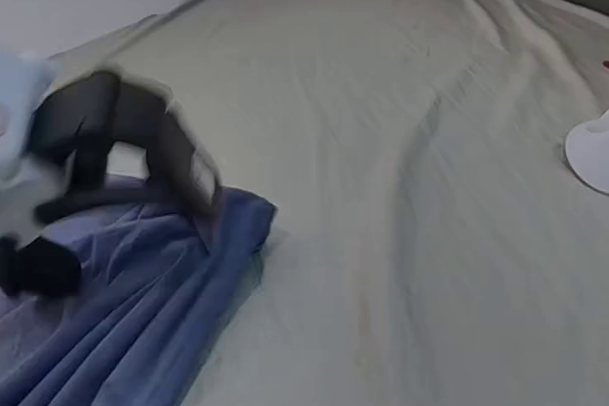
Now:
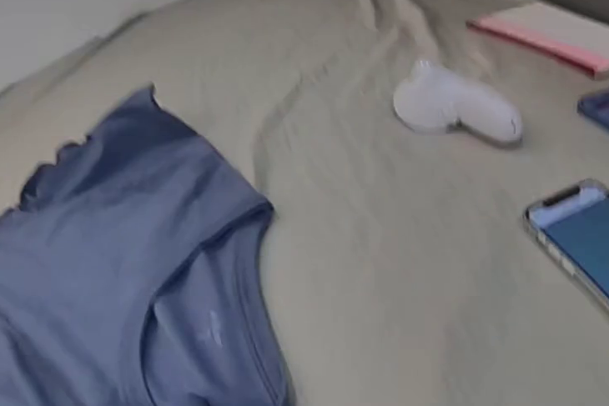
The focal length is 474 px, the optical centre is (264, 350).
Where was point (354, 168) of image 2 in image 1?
[539, 231]
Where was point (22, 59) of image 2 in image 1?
[70, 31]
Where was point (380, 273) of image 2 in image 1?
[604, 391]
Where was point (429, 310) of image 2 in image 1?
out of view
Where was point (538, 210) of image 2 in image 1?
out of view
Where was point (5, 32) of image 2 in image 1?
out of view
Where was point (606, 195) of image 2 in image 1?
out of view
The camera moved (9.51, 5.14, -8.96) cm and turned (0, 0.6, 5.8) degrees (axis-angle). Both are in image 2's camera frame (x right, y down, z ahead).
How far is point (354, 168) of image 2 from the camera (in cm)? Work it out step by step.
Match in image 1: (539, 231)
Lens distortion: too large to triangulate
Estimated depth ≈ 36.0 cm
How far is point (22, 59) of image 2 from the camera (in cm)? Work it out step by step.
Match in image 1: (70, 31)
Lens distortion: too large to triangulate
Estimated depth ≈ 110.1 cm
